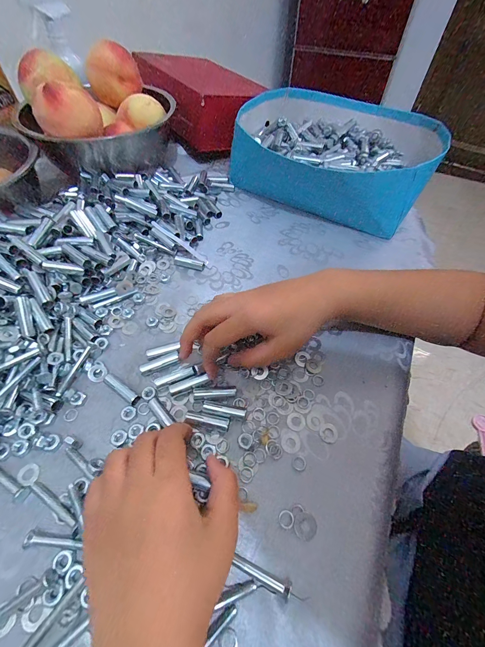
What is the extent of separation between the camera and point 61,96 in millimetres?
350

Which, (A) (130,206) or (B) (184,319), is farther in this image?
(A) (130,206)

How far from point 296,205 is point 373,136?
150mm

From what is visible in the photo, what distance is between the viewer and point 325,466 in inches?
9.12

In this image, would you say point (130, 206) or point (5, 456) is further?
point (130, 206)

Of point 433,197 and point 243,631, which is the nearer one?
point 243,631

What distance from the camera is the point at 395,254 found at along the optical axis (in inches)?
15.58

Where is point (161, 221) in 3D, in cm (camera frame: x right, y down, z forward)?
(-11.0, -13.7, 38.0)

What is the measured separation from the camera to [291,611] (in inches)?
7.22

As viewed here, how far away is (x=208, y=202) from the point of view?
439mm

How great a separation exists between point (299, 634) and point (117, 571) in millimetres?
124

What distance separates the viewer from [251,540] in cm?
20.2

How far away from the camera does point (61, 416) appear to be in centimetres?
25.0

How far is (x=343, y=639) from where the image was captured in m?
0.18

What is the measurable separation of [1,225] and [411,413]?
1.26m

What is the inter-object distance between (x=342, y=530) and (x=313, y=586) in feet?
0.13

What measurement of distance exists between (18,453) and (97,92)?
54.0 centimetres

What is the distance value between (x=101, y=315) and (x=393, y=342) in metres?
0.33

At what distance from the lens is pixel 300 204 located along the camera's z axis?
43.6 cm

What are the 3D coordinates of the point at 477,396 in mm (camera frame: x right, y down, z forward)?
(894, 276, 1070)

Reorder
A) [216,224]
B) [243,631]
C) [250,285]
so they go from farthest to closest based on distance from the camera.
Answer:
[216,224] > [250,285] > [243,631]

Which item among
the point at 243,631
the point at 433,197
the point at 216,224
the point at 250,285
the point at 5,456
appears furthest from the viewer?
the point at 433,197

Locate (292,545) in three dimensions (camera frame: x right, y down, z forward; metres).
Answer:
(0.036, 0.159, 0.202)
